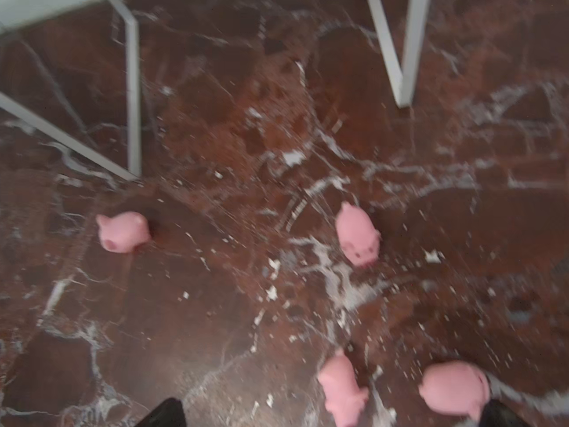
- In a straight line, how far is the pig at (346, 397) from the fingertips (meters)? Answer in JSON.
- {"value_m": 0.128}
